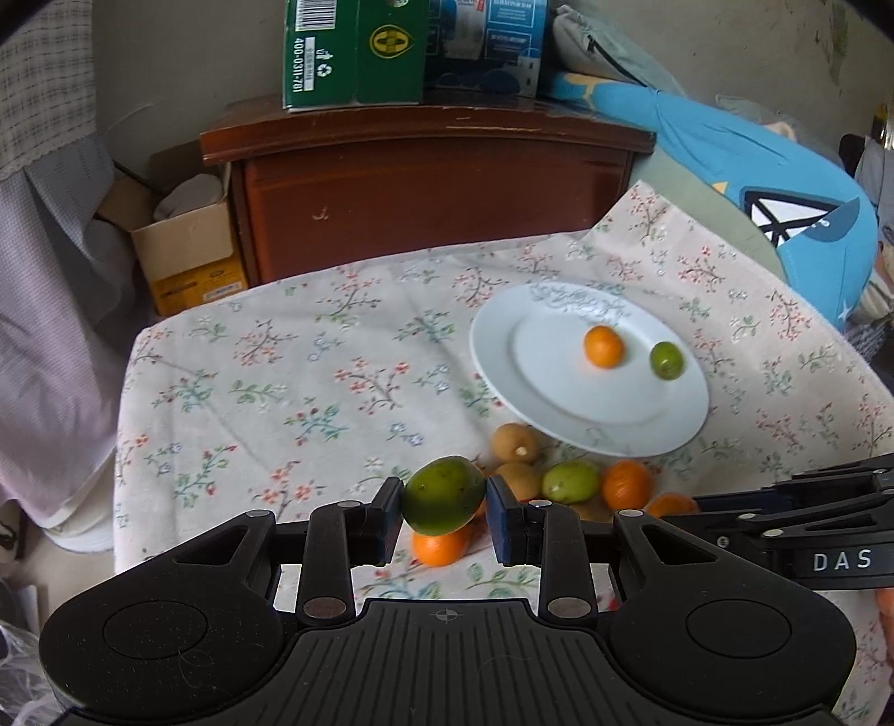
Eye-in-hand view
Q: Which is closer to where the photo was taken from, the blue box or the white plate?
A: The white plate.
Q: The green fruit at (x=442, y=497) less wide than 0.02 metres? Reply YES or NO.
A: NO.
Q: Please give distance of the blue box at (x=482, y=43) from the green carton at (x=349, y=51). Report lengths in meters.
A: 0.328 metres.
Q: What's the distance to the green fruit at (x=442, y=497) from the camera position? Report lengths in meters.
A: 0.138 metres.
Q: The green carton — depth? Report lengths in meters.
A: 0.237 metres.
